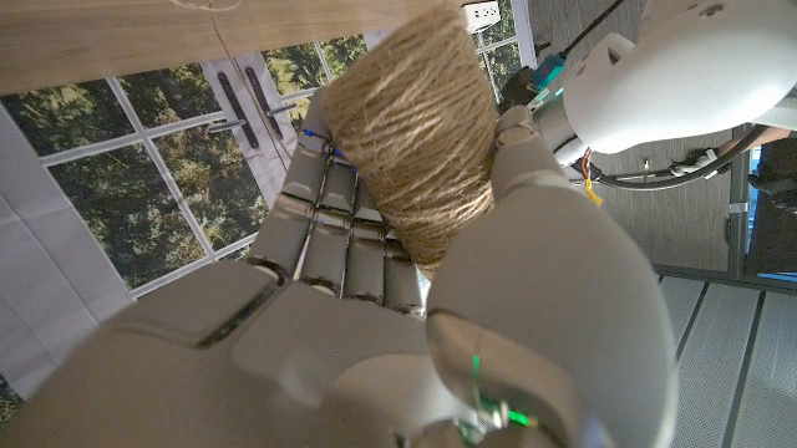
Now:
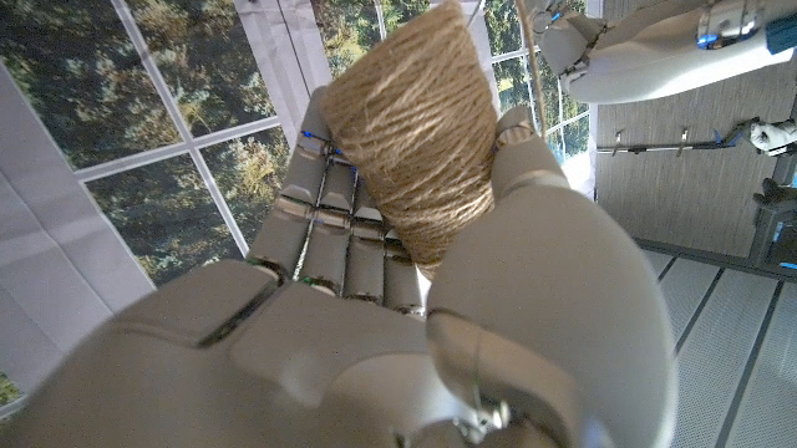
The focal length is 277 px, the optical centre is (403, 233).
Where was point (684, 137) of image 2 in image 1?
[646, 166]
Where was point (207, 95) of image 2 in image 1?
[224, 218]
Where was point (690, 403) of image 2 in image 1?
[689, 424]
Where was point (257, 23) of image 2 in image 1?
[259, 160]
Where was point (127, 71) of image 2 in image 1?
[168, 213]
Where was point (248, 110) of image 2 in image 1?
[254, 222]
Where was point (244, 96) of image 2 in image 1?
[251, 213]
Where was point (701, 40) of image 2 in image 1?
hidden
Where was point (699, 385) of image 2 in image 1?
[696, 404]
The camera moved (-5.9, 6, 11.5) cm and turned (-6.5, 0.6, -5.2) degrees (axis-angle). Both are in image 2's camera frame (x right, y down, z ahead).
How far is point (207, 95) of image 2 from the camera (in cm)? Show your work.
Same point in image 1: (224, 218)
Lens distortion: small, but non-square pixels can throw off triangulation
Depth: about 36.5 cm
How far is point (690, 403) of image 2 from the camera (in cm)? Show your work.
Same point in image 1: (689, 424)
Lens distortion: small, but non-square pixels can throw off triangulation
Depth: about 111.4 cm
